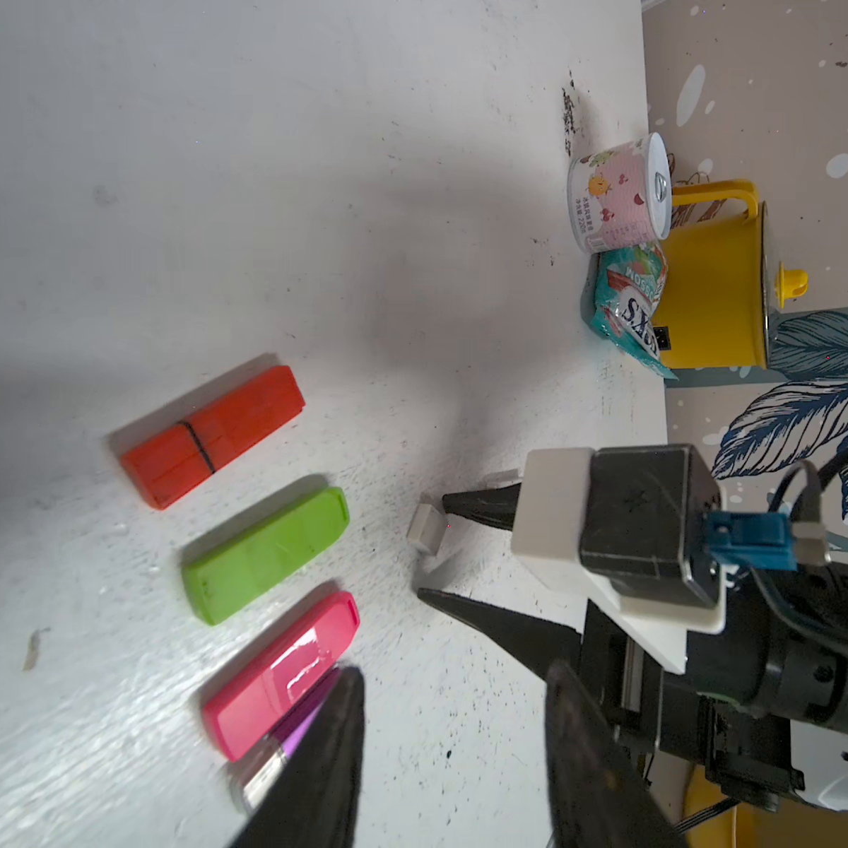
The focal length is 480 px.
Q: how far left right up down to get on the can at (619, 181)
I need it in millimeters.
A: right 126, then up 73
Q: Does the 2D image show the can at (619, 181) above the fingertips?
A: yes
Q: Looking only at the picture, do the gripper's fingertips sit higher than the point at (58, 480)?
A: no
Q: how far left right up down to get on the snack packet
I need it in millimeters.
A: right 161, then up 4
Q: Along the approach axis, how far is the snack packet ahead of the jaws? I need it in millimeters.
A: 371
